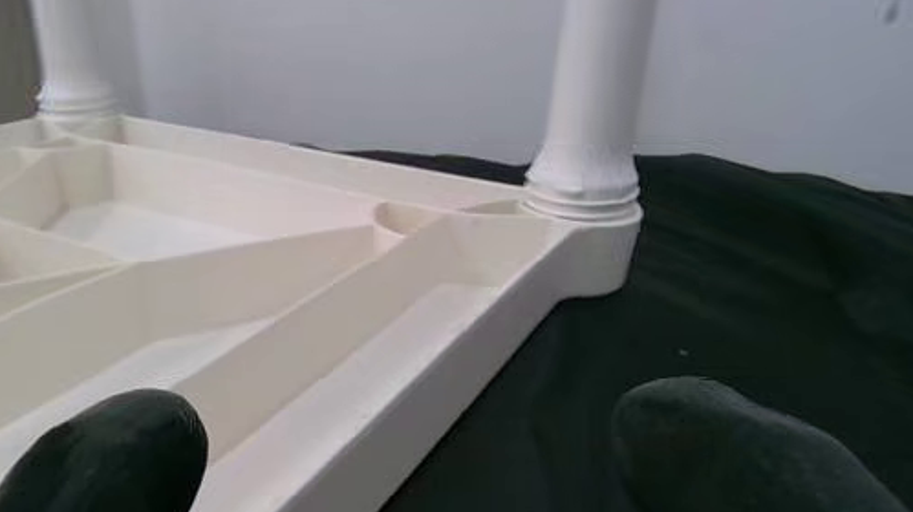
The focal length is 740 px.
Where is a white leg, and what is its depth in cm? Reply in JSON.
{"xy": [580, 176], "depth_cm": 30.4}
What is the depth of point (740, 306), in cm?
31.0
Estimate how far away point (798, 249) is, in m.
0.330
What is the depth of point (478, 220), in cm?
30.7
